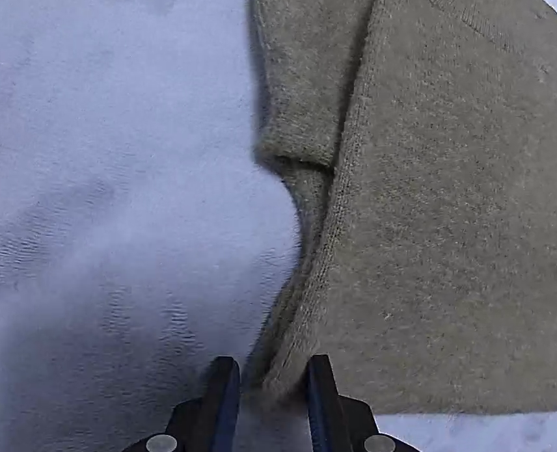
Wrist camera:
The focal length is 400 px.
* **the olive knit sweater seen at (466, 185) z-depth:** 16.2 cm
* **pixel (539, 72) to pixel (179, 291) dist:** 24.9 cm
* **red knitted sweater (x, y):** can't see any red knitted sweater
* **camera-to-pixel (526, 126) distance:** 18.7 cm
